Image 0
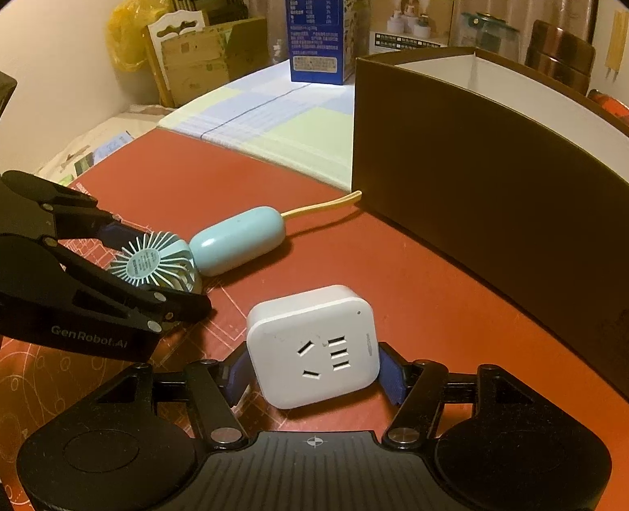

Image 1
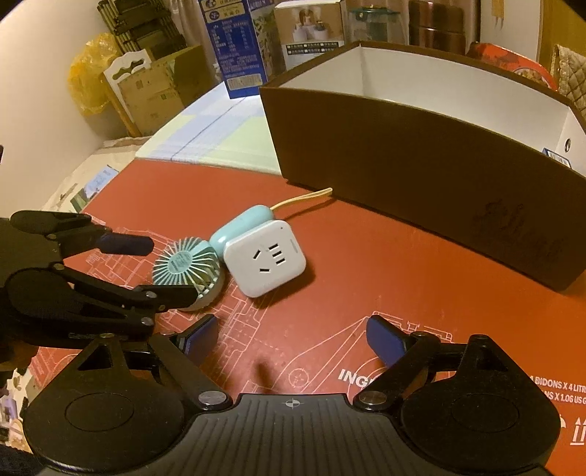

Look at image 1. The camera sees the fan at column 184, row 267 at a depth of 21.9 cm.
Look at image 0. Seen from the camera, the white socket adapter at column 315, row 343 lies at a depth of 11.2 cm.
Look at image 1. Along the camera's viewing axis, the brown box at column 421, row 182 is 20.1 cm out.
